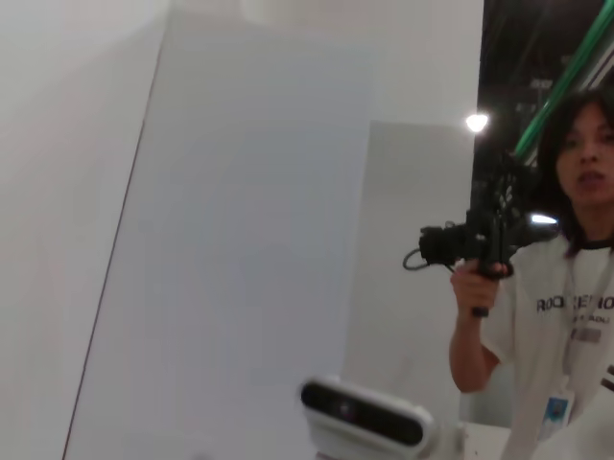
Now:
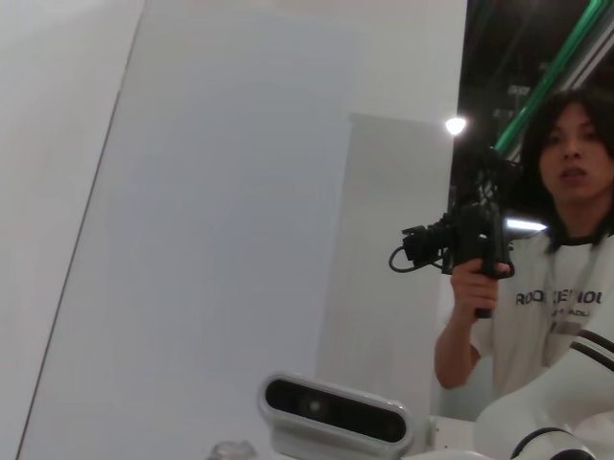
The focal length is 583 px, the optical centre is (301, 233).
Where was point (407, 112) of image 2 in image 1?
[425, 116]
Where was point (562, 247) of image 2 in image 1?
[581, 251]
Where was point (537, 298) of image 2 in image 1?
[557, 304]
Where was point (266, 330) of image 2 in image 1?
[290, 344]
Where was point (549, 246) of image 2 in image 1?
[568, 250]
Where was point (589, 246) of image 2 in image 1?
[608, 250]
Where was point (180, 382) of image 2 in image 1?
[210, 396]
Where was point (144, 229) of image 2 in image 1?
[171, 250]
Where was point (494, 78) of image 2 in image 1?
[515, 73]
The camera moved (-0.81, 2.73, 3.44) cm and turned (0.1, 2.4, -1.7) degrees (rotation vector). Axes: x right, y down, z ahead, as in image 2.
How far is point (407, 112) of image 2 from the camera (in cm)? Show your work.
In image 1: (425, 116)
Lens distortion: small
Without the rotation = (425, 116) rotated by (-0.1, -2.4, 1.7) degrees = (403, 121)
Shift in y = 121 - 112 = 9 px, too small to triangulate
Depth: about 229.6 cm
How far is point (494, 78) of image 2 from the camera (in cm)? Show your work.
In image 1: (515, 73)
Lens distortion: small
Without the rotation = (515, 73) rotated by (-0.1, -2.4, 1.7) degrees = (492, 82)
Shift in y = 82 - 78 = 4 px, too small to triangulate
Depth: about 502.4 cm
